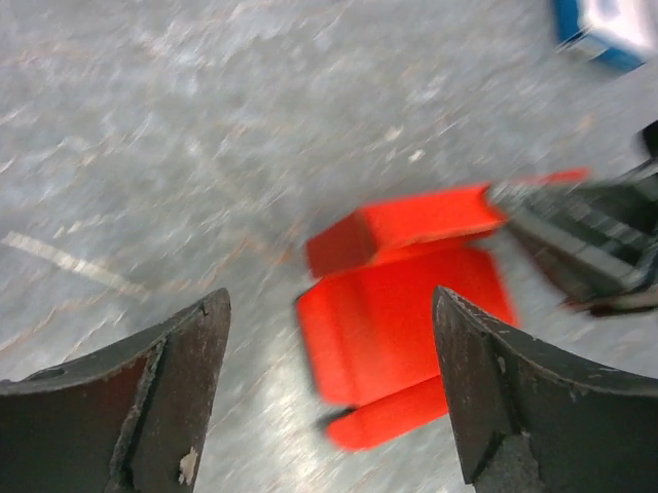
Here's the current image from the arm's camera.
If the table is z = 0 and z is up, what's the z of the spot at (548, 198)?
It's 9.7 cm up.
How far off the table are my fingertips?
I'd estimate 9.4 cm.
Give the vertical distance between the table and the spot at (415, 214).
It's 8.1 cm up.
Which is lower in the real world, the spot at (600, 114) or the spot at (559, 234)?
It's the spot at (600, 114).
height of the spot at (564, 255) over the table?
Its height is 9.9 cm.
